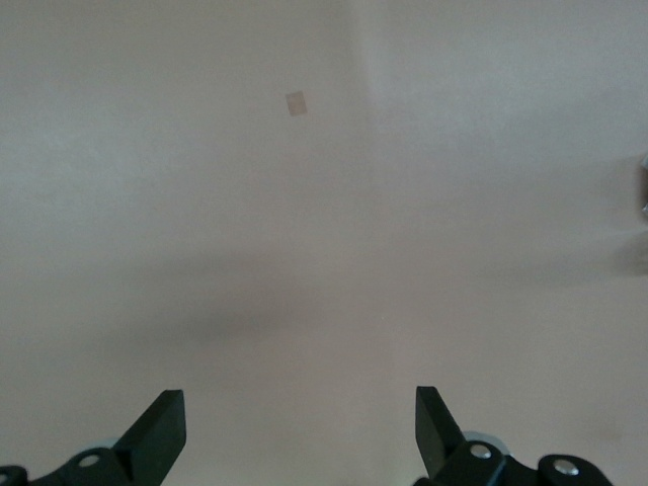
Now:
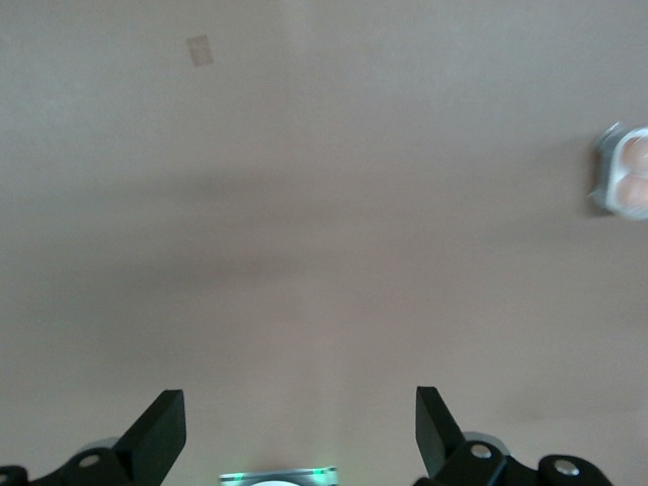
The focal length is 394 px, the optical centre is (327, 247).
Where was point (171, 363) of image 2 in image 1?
[257, 385]
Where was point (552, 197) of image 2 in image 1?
[607, 214]
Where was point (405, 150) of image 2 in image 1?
[471, 177]
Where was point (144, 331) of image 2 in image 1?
[234, 353]
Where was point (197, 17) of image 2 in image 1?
[295, 77]
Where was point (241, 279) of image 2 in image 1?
[325, 301]
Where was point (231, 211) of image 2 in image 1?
[318, 237]
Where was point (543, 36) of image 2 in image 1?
[585, 77]
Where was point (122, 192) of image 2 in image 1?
[223, 225]
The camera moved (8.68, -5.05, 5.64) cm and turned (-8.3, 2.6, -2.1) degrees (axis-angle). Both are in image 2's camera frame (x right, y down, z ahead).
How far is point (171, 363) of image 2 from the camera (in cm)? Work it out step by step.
Match in image 1: (257, 385)
Lens distortion: small
Without the rotation = (257, 385) rotated by (8.3, -2.6, 2.1) degrees = (238, 322)
Shift in x = 238 - 171 = 67 px
Pixels from centre = 238 - 327 = -89 px
Depth = (focal length * move right - pixels from centre * move ahead) / shift = (394 * 8.68 - (-89) * 5.64) / 67 = (3419.92 - (-501.96)) / 67 = 3921.88 / 67 = 58.5 cm
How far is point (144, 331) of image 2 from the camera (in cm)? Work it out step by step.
Match in image 1: (234, 353)
Lens distortion: small
Without the rotation = (234, 353) rotated by (8.3, -2.6, 2.1) degrees = (215, 291)
Shift in x = 215 - 144 = 71 px
Pixels from centre = 215 - 327 = -112 px
Depth = (focal length * move right - pixels from centre * move ahead) / shift = (394 * 8.68 - (-112) * 5.64) / 71 = (3419.92 - (-631.68)) / 71 = 4051.6 / 71 = 57.1 cm
